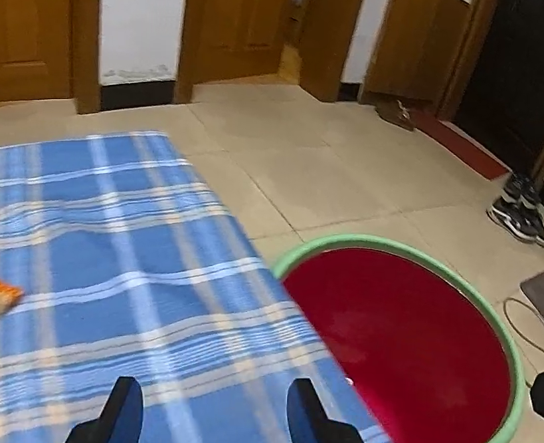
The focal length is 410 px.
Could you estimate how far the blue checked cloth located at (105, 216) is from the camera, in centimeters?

Roughly 31.7 centimeters.

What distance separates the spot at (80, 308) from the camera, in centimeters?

Estimated at 23.9 centimeters.

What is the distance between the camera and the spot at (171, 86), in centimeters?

180.4 centimeters.

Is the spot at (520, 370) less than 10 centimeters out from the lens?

Nope.

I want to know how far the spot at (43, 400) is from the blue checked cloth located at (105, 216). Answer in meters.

Best guess: 0.169 meters.

